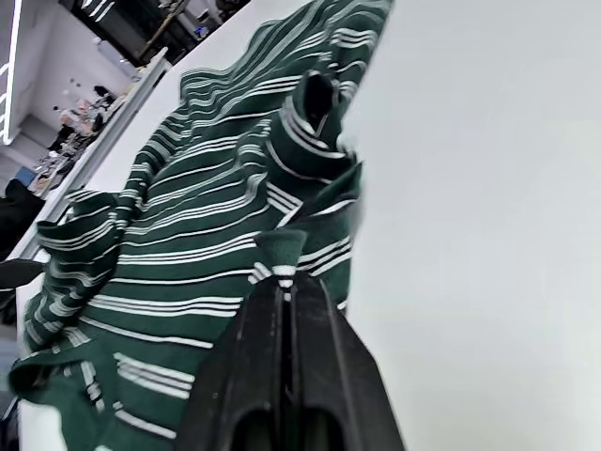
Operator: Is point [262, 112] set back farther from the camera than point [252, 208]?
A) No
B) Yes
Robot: B
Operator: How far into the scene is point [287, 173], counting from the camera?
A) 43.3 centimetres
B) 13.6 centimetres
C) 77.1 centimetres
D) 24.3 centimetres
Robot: B
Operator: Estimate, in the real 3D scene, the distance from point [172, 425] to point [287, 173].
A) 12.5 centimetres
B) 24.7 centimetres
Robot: A
